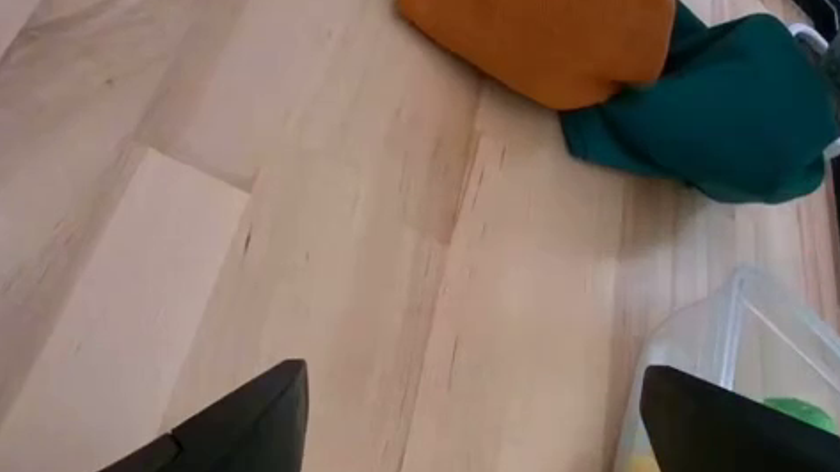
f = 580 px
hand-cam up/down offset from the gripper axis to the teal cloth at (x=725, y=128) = 28 millimeters up.
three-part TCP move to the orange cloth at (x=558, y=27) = 58 millimeters right, then 79 millimeters up, then 223 millimeters forward.
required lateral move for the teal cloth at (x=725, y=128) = Right.
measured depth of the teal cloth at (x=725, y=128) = 335 millimeters.
